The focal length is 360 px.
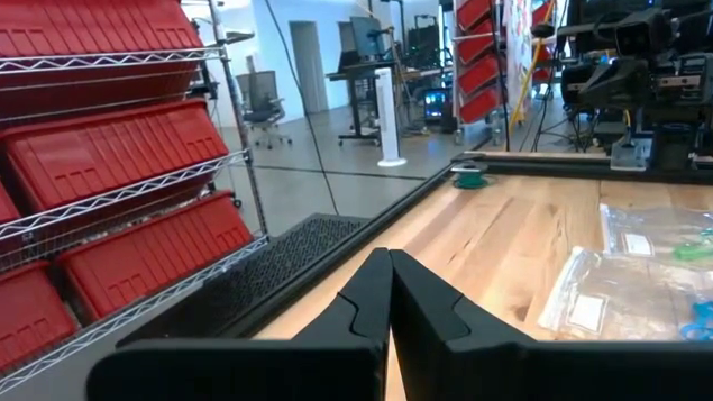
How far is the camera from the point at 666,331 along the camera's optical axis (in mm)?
282

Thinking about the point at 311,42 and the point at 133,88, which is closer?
the point at 133,88

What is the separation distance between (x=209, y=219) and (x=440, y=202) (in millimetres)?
941

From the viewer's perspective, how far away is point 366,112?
4391mm

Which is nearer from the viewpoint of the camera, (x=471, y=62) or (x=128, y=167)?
(x=128, y=167)

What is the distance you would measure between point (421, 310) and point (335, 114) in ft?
16.781

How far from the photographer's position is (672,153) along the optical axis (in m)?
0.551

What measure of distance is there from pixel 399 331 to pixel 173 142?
1.187 metres

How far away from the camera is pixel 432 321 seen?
0.213 ft

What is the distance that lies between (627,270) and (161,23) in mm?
1203

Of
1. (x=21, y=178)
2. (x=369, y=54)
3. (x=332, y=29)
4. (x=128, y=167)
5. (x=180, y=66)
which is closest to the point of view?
(x=21, y=178)

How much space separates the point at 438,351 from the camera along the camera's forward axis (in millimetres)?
62

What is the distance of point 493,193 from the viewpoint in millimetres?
579

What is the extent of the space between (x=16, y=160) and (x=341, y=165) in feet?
8.319

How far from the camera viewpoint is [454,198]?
0.582 meters

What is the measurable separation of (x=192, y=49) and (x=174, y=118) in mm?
214

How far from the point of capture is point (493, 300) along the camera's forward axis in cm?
34.5

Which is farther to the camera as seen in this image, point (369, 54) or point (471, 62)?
point (369, 54)

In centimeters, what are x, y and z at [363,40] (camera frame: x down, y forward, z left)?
(-168.0, 384.2, -7.3)

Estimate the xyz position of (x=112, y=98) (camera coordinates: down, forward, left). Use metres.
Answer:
(-0.295, 1.049, 0.704)

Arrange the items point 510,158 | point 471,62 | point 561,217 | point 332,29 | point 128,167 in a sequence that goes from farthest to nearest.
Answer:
point 332,29 → point 471,62 → point 128,167 → point 510,158 → point 561,217

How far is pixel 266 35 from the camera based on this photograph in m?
4.545

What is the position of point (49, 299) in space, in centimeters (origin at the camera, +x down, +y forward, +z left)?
(25.5, 93.0, 78.9)
